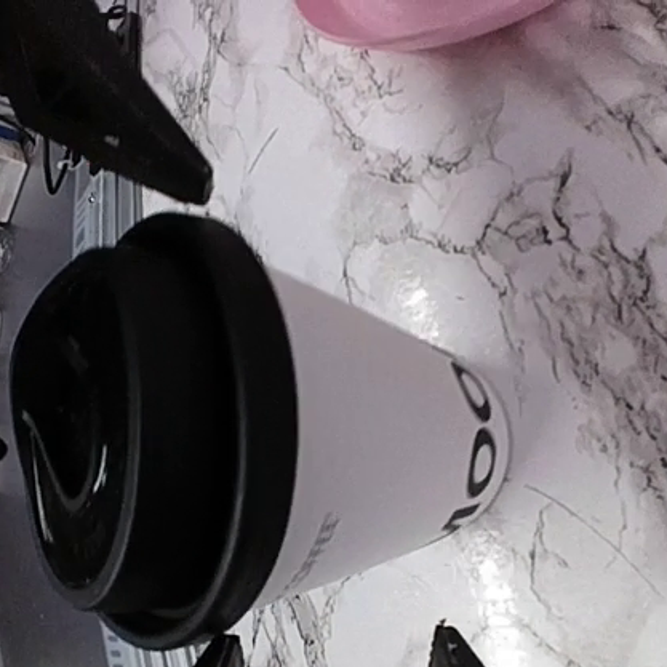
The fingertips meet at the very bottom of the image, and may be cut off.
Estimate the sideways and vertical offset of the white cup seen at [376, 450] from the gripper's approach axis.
Right 0.3 inches, then up 1.2 inches.
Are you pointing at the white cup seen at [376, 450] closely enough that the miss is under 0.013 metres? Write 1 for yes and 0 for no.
0
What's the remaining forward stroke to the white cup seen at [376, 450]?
1.0 inches.
